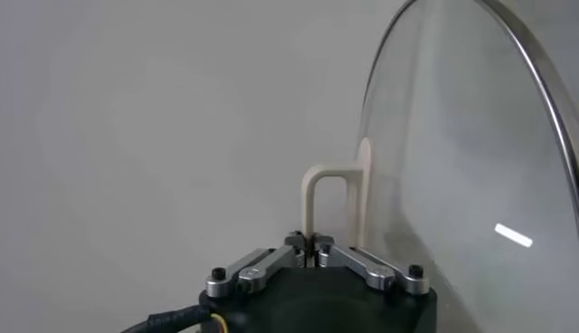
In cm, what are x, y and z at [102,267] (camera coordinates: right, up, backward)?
(-44.1, -22.7, -68.4)

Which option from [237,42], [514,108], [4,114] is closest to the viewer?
[514,108]

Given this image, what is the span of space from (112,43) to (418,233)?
0.637 meters

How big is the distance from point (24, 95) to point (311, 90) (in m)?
0.561

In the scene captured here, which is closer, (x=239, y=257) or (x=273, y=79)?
(x=273, y=79)

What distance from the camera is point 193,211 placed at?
638 mm

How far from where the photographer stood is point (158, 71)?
55.6 cm

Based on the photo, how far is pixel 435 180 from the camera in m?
0.426

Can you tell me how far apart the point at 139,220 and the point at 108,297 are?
22.9cm

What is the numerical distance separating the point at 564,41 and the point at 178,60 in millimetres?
538

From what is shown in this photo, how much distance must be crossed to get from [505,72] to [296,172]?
0.389 meters

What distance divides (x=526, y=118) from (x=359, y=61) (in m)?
0.332

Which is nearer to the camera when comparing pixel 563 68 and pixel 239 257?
pixel 563 68

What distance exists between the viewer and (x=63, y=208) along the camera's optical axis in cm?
64.5

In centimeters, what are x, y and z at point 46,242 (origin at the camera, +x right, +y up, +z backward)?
(-55.8, -16.5, -66.8)

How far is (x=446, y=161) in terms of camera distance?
394mm

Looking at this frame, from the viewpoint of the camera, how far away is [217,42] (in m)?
0.535

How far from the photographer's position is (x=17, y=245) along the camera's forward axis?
26.28 inches

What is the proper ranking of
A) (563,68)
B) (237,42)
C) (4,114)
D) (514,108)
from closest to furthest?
(563,68) < (514,108) < (237,42) < (4,114)

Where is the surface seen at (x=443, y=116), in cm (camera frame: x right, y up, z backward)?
(20.8, 7.3, -40.7)

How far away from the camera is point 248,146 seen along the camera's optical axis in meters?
0.592

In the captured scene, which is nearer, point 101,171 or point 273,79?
point 273,79

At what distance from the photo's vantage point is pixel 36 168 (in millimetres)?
620
